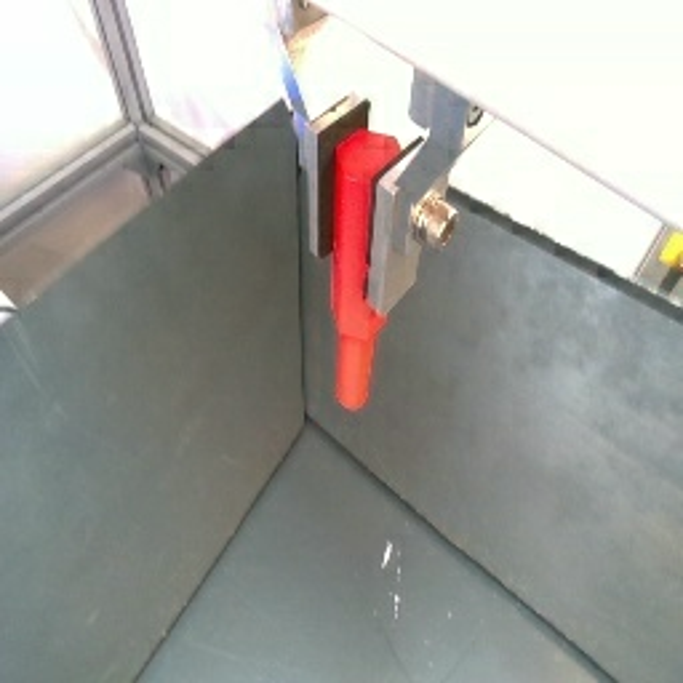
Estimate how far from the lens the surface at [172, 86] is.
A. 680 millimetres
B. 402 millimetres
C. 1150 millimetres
A. 680 millimetres
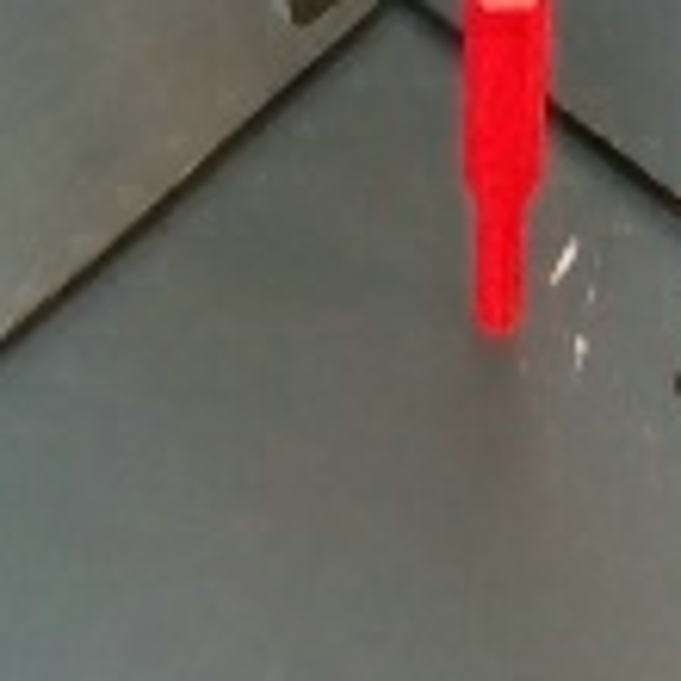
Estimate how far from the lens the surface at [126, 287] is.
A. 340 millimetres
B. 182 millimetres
A. 340 millimetres
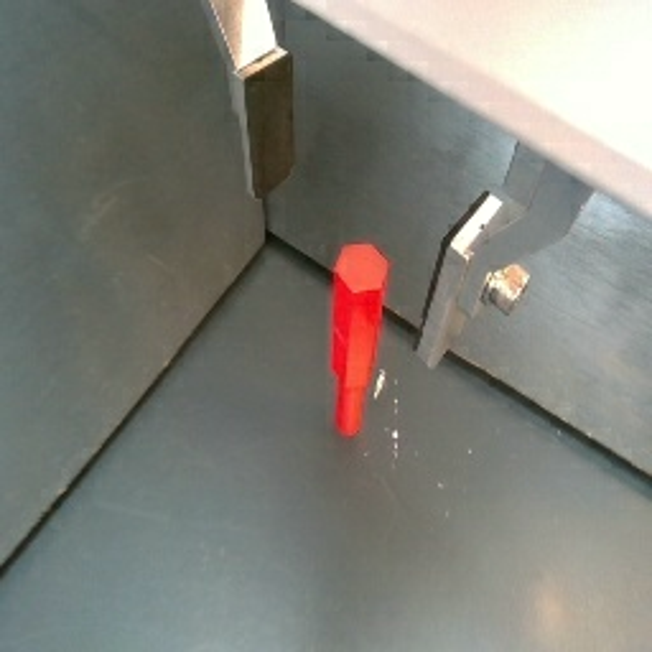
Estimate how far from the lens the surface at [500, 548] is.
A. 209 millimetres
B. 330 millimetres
A. 209 millimetres
